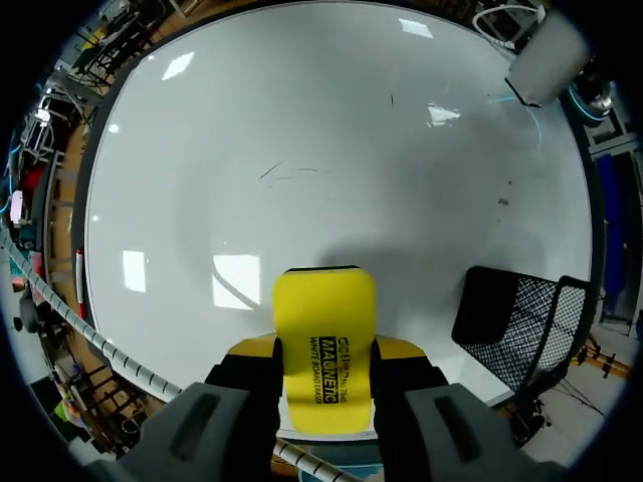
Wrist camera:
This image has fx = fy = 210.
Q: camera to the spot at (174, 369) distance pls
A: Approx. 16.3 centimeters.
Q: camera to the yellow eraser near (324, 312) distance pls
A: Approx. 9.3 centimeters.
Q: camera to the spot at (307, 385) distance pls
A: Approx. 9.0 centimeters.
